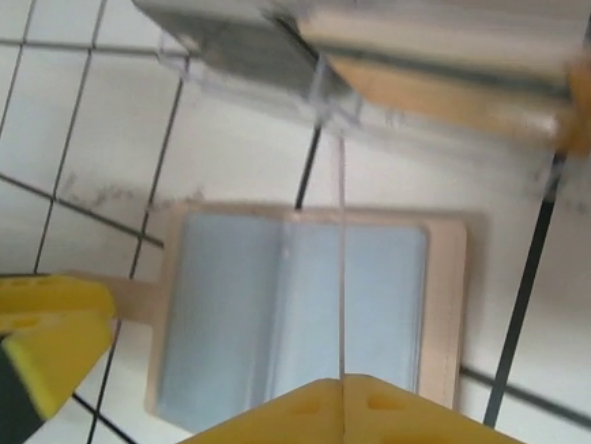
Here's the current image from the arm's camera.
From the viewpoint of this photo, the spot at (46, 2) is 400 mm away.
From the viewpoint of this photo, the spot at (471, 394) is 174 mm away.
From the viewpoint of this photo, the spot at (323, 441) is 69 mm away.
From the viewpoint of this photo, the spot at (323, 91) is 224 mm away.
From the viewpoint of this photo, the spot at (85, 97) is 350 mm away.
From the viewpoint of this photo, the spot at (362, 18) is 155 mm away.
